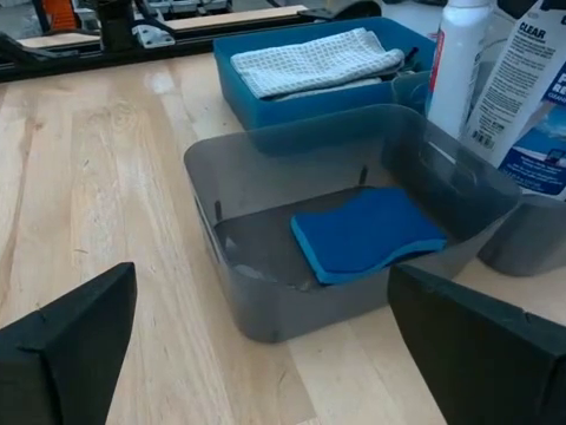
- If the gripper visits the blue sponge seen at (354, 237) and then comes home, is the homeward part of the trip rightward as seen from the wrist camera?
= no
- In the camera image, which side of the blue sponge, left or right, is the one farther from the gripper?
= right
